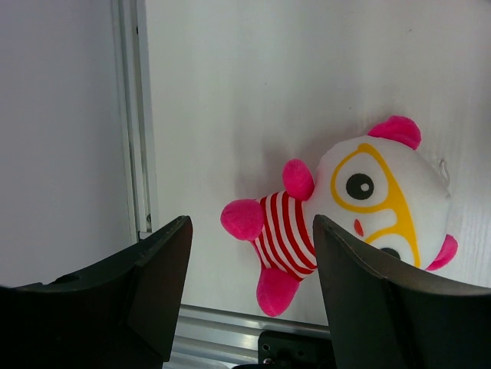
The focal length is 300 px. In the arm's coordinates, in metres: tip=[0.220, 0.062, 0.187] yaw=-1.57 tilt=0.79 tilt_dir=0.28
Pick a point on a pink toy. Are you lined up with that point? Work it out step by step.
Pink toy: pixel (376, 187)
Going straight down, the gripper lands at: (288, 192)
Error right in the image ≈ 0.068 m
Error up in the image ≈ 0.008 m
Image right, in the arm's axes = (cos(yaw), sin(yaw)) = (cos(-1.57), sin(-1.57)) = (0.001, -1.000)
Image up, in the arm's axes = (-sin(yaw), cos(yaw)) = (1.000, 0.001)
Move = error right × image right + error up × image up = 0.068 × (0.001, -1.000) + 0.008 × (1.000, 0.001) = (0.008, -0.068) m
Target = tip + move = (0.220, 0.062) + (0.008, -0.068) = (0.228, -0.006) m
Length of the move = √(0.008² + (-0.068)²) = 0.068 m
Lined up (within 0.02 m)? 0.068 ≥ 0.02, so no
